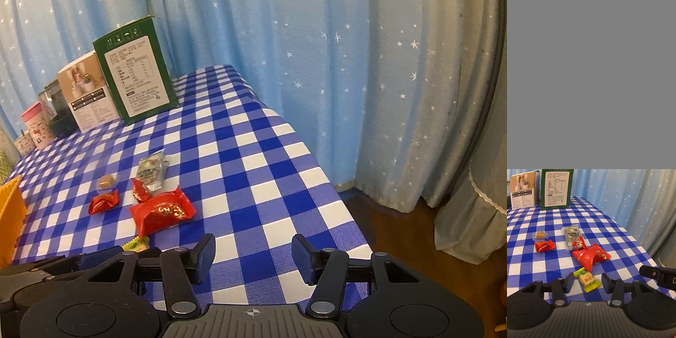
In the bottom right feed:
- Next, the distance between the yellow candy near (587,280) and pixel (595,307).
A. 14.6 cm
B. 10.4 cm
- B
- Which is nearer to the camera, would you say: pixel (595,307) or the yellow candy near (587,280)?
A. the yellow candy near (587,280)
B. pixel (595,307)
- B
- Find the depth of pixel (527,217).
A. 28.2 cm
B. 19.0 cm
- A
